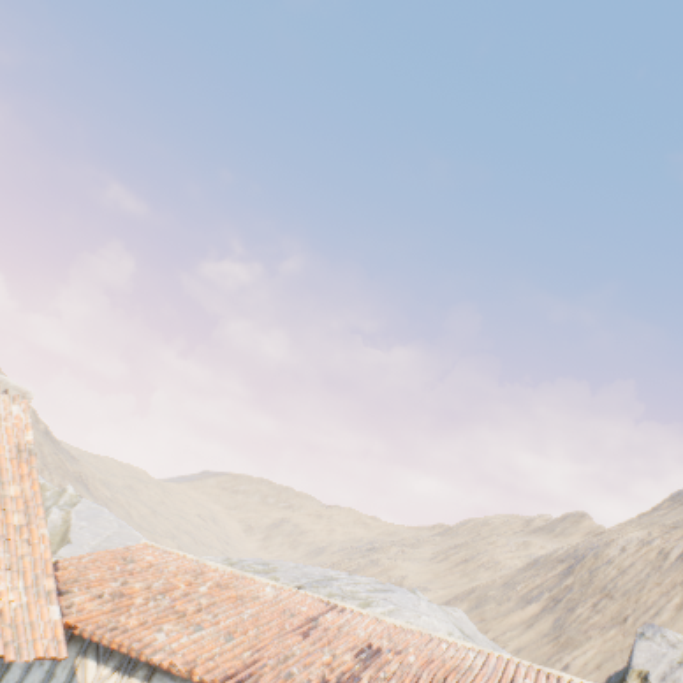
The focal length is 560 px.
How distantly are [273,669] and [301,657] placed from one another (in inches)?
26.0

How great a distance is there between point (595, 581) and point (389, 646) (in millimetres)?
50198

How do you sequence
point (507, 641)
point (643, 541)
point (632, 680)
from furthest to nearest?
point (643, 541)
point (507, 641)
point (632, 680)

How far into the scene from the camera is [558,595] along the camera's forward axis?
51479 millimetres

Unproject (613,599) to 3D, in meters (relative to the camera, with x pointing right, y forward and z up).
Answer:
(23.85, 44.96, -22.58)

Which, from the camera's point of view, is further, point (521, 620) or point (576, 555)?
point (576, 555)

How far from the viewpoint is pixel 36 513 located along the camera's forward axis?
8381 millimetres

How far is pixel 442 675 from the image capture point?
8983 millimetres

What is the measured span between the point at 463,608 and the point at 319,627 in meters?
59.9

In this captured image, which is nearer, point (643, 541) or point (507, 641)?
point (507, 641)

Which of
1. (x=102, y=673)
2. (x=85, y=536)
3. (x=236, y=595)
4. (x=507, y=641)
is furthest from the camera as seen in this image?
(x=507, y=641)

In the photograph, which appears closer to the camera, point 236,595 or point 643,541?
point 236,595

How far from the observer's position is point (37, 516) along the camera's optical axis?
837cm

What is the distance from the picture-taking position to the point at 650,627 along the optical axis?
18174mm

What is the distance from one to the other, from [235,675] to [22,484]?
13.2 feet

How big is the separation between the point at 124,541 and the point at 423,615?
15.5 metres

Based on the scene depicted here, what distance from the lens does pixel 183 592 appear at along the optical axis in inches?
433

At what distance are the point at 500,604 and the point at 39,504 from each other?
59610 millimetres

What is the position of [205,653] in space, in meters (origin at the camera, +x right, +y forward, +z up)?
(-1.98, 8.65, -4.77)

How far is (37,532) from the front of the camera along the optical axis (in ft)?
26.5

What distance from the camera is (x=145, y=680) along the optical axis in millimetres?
9141

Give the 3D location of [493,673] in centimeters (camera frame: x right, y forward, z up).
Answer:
(270, 923, -582)

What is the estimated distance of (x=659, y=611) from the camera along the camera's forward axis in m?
39.3
